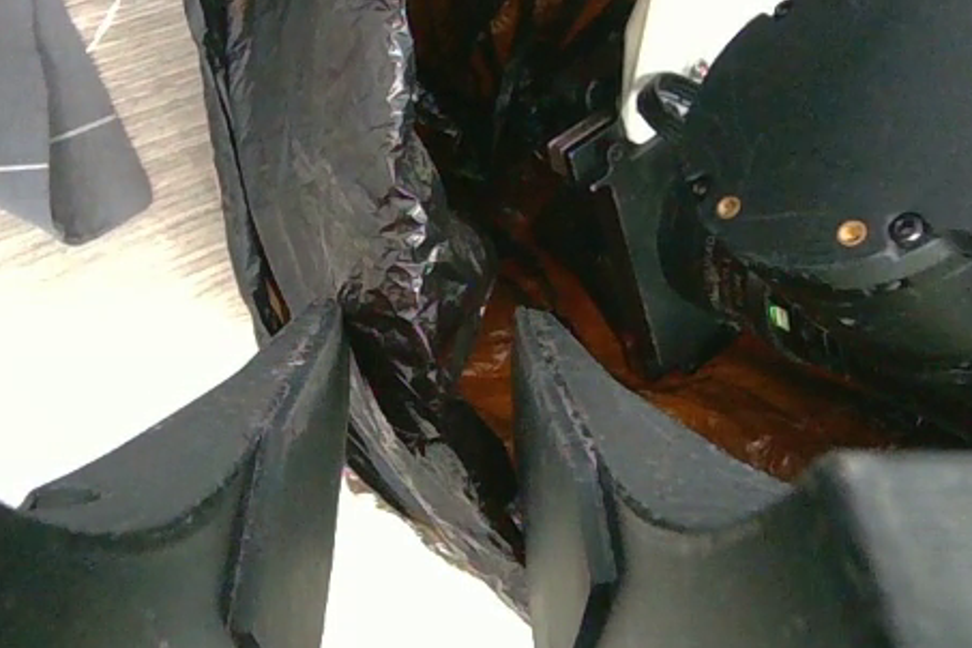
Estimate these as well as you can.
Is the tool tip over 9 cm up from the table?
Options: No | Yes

Yes

